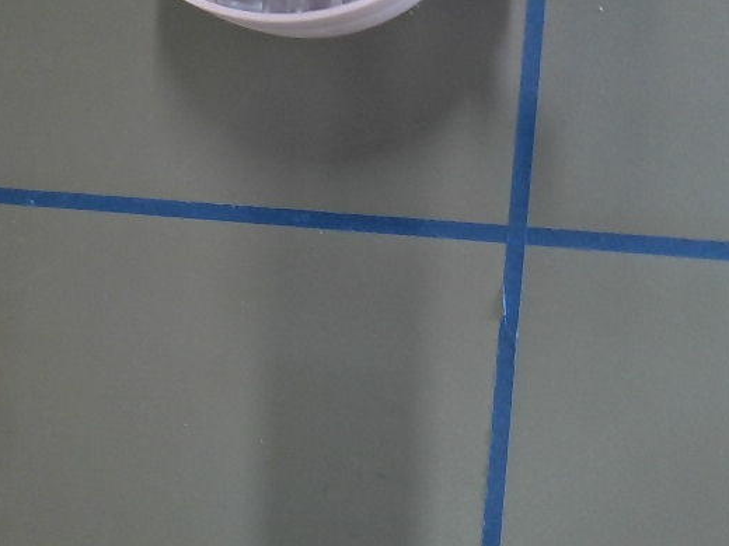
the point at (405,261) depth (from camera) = 36.3 cm
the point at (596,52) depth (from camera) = 34.7 cm
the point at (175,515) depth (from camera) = 38.5 cm
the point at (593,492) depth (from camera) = 34.9 cm
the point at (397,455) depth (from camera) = 36.5 cm
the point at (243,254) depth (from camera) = 37.8 cm
